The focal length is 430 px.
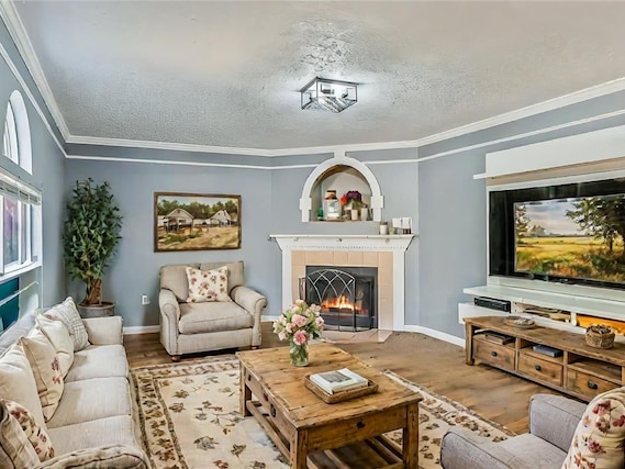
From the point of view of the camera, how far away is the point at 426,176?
5198 millimetres

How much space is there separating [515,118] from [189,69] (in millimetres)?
2985

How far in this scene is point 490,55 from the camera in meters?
2.76

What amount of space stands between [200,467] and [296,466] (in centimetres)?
65

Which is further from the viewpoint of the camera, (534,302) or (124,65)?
(534,302)

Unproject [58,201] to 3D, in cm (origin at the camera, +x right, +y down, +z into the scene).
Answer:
(-272, -35, 464)

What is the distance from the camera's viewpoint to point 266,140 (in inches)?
207

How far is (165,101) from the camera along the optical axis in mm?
3672

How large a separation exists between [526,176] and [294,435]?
323 cm

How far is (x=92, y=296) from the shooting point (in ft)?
15.8

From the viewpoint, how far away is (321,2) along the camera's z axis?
6.89 feet

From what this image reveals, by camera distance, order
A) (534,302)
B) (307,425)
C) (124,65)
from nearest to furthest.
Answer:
(307,425)
(124,65)
(534,302)

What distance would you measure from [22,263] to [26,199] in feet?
1.76

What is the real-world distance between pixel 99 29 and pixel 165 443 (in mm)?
2410

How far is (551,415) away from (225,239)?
4.61 metres

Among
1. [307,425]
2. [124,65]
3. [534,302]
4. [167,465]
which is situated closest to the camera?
[307,425]

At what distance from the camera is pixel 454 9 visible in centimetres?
219

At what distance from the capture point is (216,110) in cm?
396

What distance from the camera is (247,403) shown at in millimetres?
2952

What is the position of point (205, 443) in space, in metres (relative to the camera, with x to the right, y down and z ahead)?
(-0.64, 1.26, 2.61)

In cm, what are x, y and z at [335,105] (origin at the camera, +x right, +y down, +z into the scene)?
(18, -102, 341)

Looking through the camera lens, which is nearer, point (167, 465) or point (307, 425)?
point (307, 425)
